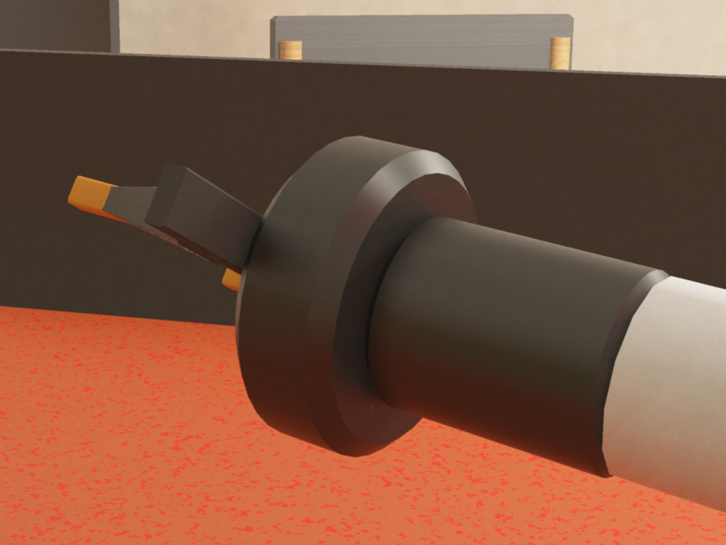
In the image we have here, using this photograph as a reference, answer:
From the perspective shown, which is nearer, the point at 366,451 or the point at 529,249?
the point at 529,249

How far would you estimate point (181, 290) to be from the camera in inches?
43.72

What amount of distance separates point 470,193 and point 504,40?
0.81m

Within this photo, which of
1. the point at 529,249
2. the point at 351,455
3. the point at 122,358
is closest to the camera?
the point at 529,249

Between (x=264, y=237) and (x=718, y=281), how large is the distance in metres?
0.75

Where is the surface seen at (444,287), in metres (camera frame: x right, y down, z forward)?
(0.018, 0.003, 0.306)

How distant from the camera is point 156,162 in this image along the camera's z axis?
1.09 meters

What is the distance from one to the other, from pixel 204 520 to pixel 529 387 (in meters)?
0.39

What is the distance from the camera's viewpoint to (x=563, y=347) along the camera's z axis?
28.9 centimetres

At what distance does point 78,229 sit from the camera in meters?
1.12

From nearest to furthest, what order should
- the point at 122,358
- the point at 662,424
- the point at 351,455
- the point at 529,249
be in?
the point at 662,424 < the point at 529,249 < the point at 351,455 < the point at 122,358

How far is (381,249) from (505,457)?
447mm

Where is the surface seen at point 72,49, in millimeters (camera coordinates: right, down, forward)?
(-702, -539, 3313)

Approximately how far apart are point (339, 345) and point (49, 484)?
16.82 inches

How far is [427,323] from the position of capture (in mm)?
305

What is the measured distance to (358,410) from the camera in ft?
1.06

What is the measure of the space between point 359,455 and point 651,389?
86mm

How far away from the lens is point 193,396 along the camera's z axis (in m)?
0.83

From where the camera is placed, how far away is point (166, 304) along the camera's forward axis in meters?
1.12

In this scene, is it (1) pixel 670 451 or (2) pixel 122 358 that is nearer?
(1) pixel 670 451

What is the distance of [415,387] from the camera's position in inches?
12.27

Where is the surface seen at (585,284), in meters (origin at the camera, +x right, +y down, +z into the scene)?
(0.048, 0.003, 0.295)

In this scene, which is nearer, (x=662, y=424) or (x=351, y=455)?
(x=662, y=424)
